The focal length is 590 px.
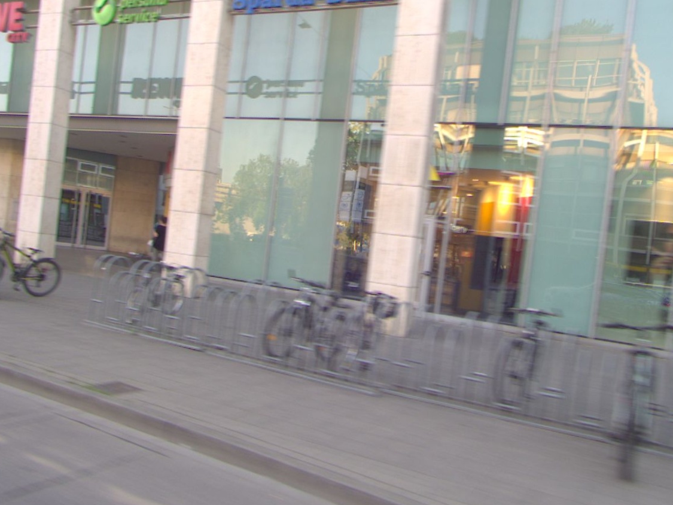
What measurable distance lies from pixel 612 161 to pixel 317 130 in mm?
7376

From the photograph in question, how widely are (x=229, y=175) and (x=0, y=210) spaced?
47.6 feet

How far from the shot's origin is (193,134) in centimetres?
1344

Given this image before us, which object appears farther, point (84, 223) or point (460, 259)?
point (84, 223)

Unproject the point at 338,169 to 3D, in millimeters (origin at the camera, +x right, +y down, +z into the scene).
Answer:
(68, -2075, 15495)

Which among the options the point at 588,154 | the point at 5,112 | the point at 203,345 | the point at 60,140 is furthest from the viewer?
the point at 5,112

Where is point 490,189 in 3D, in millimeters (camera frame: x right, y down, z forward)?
(4363, -1690, 16432)

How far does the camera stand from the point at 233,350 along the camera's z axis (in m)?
8.08

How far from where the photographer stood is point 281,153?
1628 cm

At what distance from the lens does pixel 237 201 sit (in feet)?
55.5

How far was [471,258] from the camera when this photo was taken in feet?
54.4

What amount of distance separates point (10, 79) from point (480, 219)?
55.9 ft

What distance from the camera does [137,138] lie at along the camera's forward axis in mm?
20226

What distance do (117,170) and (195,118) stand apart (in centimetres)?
1494

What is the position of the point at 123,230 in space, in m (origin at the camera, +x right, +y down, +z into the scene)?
(-9.49, -0.91, 27.01)

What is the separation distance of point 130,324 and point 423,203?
5532 millimetres

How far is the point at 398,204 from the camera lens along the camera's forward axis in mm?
11111

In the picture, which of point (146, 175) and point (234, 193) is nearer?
point (234, 193)

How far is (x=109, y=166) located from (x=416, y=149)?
19730 mm

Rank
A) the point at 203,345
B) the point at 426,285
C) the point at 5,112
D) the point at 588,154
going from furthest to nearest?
the point at 5,112, the point at 426,285, the point at 588,154, the point at 203,345

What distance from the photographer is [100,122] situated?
65.2ft

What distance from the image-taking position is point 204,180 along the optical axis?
1330 cm

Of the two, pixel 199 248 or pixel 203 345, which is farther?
pixel 199 248
